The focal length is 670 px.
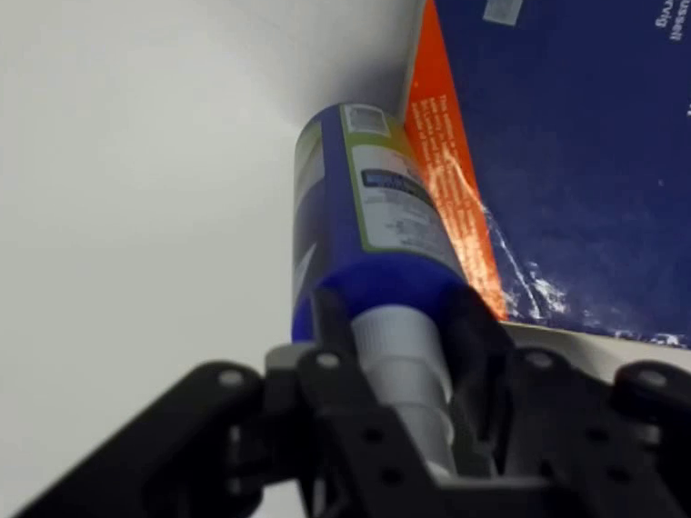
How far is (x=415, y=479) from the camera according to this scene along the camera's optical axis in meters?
0.09

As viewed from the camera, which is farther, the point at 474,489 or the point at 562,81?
the point at 562,81

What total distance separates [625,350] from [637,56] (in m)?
0.17

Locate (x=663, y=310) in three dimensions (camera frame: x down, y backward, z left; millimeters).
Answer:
(24, -335, -148)

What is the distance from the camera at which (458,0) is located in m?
0.29

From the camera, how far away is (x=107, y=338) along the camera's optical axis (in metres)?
0.41

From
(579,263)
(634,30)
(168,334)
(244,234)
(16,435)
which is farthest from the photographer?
(16,435)

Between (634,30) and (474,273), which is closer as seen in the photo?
(634,30)

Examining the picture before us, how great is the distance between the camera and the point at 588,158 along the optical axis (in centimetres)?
31.0

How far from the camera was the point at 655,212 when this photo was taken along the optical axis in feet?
1.04

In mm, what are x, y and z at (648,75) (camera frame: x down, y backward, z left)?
(-77, -297, -126)

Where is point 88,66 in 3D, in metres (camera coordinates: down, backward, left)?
(-0.103, -0.342, 0.137)

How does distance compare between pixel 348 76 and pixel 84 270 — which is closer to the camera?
pixel 348 76

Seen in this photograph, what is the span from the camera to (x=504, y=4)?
11.35 inches

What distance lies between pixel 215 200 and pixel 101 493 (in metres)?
0.29

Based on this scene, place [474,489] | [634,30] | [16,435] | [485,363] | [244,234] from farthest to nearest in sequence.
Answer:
[16,435]
[244,234]
[634,30]
[485,363]
[474,489]

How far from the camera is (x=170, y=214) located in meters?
0.37

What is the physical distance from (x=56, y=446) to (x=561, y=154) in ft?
1.20

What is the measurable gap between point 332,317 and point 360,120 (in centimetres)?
14.5

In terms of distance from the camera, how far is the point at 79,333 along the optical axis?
40.5 centimetres

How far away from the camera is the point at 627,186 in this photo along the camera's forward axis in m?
0.31

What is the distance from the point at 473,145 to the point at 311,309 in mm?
174

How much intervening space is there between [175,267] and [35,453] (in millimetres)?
182
